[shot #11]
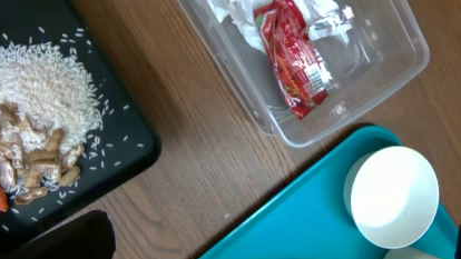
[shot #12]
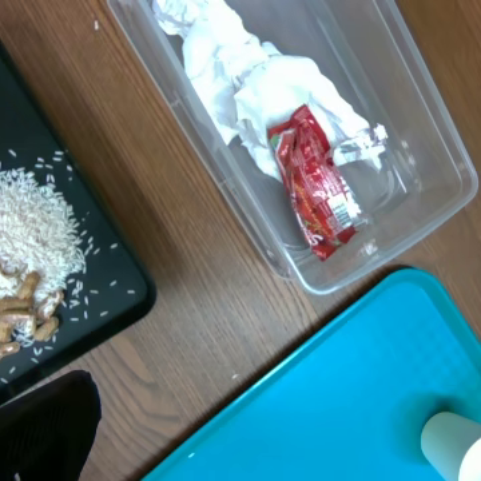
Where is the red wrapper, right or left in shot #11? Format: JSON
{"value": "right"}
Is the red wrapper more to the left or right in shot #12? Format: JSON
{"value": "right"}
